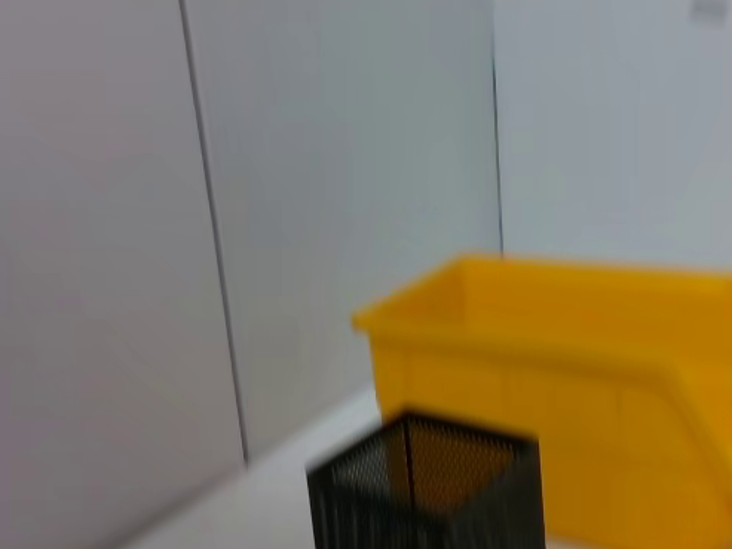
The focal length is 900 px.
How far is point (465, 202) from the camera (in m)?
0.847
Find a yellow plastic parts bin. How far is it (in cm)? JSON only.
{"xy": [649, 379], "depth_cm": 43.2}
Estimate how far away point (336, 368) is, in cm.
70.1
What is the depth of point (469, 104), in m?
0.838
